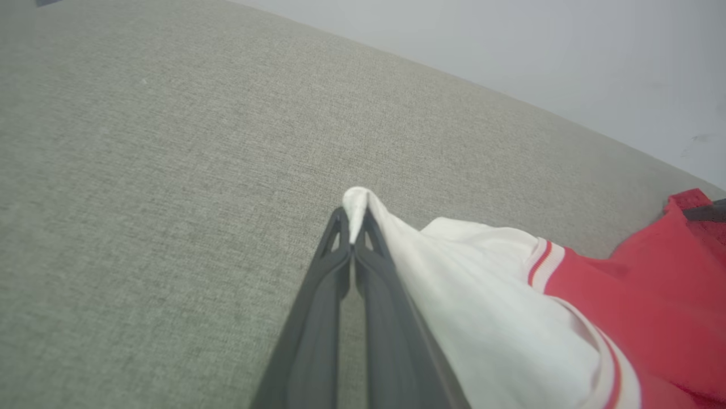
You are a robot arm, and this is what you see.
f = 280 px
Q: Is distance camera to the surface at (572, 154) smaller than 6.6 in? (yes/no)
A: No.
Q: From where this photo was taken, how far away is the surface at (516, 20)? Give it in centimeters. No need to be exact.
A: Approximately 50 cm.
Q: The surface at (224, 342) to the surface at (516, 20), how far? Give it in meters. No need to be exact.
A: Approximately 0.64 m.
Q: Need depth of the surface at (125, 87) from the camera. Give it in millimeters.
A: Approximately 185 mm.
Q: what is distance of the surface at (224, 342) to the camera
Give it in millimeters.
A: Approximately 112 mm.
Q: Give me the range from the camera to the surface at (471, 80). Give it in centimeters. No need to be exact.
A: Approximately 58 cm.
